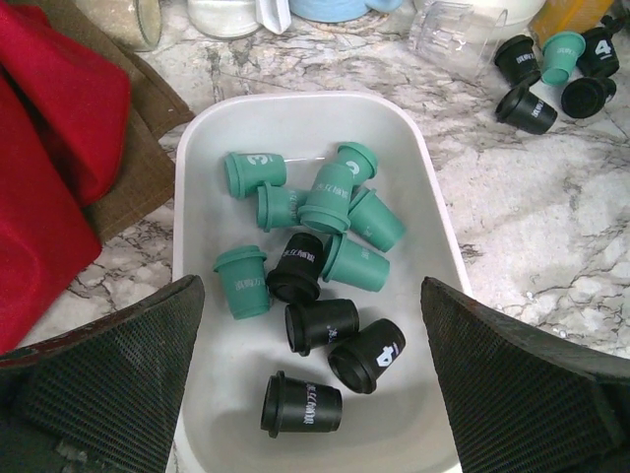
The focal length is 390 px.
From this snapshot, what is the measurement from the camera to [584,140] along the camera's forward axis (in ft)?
1.162

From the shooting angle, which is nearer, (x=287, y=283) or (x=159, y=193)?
(x=287, y=283)

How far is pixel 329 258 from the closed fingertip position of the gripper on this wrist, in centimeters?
10.2

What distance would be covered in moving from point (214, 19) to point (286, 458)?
0.380 metres

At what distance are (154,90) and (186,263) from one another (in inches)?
8.06

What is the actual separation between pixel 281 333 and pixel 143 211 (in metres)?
0.142

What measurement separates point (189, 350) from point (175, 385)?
14 millimetres

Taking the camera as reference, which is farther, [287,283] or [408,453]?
[287,283]

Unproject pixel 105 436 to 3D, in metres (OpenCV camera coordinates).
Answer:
(-0.045, 0.043, 0.082)

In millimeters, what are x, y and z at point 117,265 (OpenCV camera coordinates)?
(-142, 20, 276)

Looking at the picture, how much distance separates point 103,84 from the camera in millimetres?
265

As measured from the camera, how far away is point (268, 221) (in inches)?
10.56

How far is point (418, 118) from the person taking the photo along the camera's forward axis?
0.354 metres

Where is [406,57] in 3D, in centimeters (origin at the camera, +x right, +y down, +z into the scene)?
(9.2, -18.2, 38.7)

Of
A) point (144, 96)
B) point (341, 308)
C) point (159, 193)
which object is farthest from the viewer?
point (144, 96)

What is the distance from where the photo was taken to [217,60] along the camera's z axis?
37.0 centimetres

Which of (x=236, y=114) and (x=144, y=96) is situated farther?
(x=144, y=96)

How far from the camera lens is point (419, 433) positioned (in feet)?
0.721

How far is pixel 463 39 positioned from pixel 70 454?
0.440 metres

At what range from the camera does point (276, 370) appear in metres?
0.250

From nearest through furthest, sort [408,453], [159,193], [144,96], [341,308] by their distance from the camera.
[408,453] → [341,308] → [159,193] → [144,96]

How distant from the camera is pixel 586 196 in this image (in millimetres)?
327

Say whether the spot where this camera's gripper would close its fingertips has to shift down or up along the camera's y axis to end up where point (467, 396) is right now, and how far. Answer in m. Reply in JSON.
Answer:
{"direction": "down", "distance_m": 0.026}

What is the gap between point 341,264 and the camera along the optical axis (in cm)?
25.1

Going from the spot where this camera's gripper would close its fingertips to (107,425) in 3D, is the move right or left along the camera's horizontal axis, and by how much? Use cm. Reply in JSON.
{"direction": "left", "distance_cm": 3.9}

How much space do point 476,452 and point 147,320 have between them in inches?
3.63

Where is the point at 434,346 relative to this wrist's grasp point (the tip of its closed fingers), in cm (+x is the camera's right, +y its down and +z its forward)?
(4.8, 2.0, -1.6)
